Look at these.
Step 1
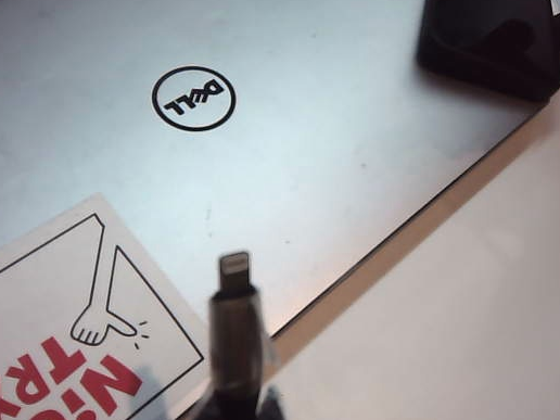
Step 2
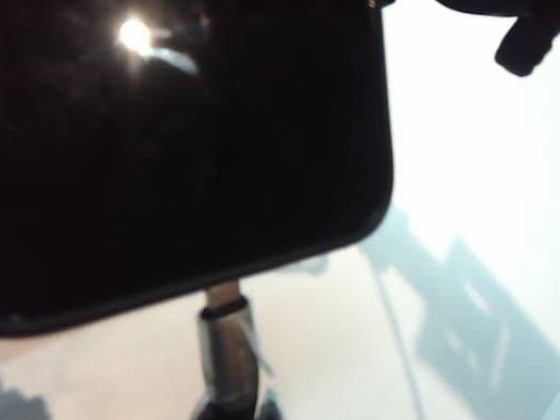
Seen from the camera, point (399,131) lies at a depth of 367 mm.
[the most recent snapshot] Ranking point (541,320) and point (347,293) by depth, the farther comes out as point (541,320).
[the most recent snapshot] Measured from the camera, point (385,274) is 302 mm away.
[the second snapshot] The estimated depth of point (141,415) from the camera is 193 mm.
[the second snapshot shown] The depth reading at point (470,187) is 395 mm.
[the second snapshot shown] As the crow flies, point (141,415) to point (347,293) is 129 mm.
